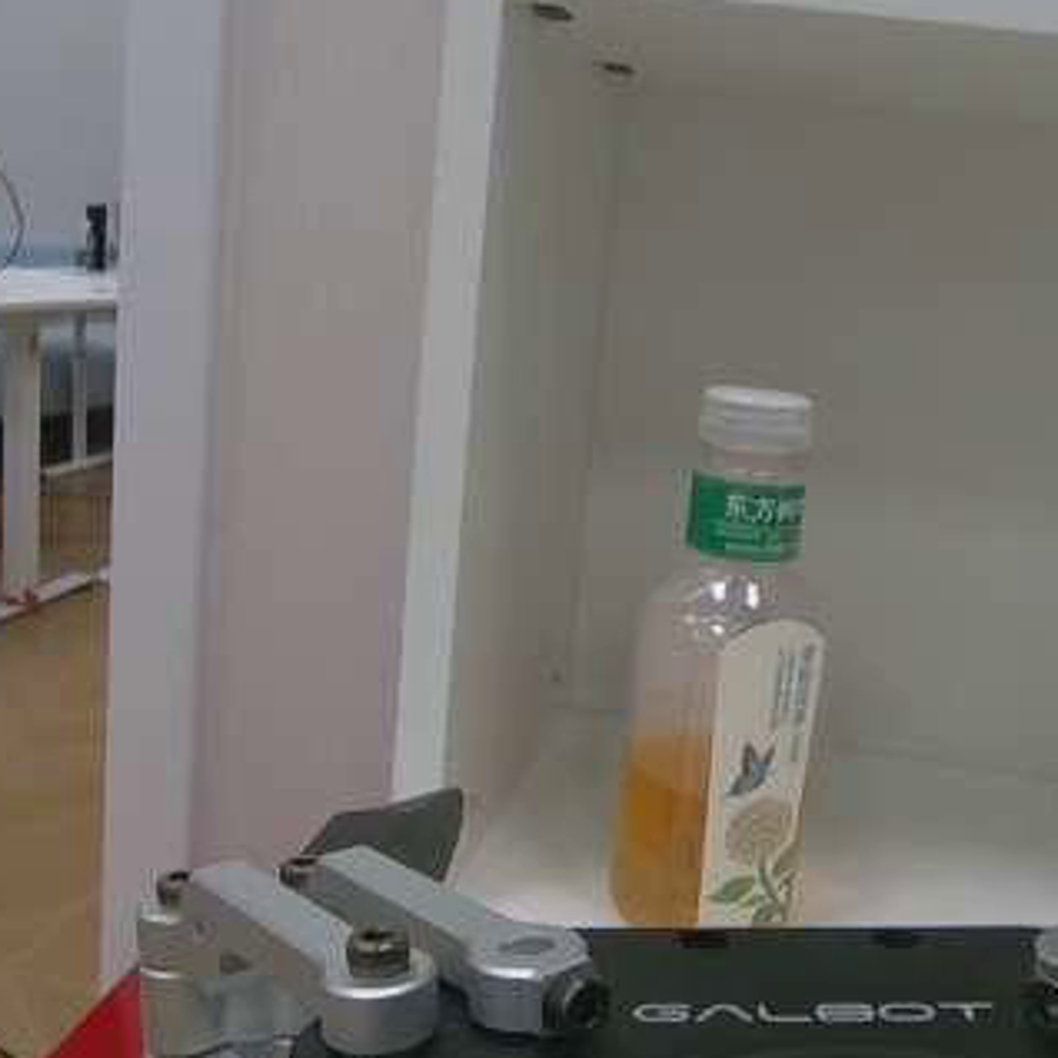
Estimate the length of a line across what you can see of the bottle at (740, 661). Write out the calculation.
Actual size ≈ 6.5 cm
Opposite edges: (637, 650), (818, 670)
Size in the image = √((818 − 637)² + (670 − 650)²) = 182 px
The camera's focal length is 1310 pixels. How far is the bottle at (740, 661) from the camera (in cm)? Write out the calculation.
Distance = focal length × actual size / size in the image = 1310 × 6.5 / 182 = 46.8 cm
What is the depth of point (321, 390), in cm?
70.6
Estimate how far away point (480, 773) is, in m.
0.52
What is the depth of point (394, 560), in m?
0.72
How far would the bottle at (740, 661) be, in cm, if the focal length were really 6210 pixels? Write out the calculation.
Distance = focal length × actual size / size in the image = 6210 × 6.5 / 182 = 221.8 cm
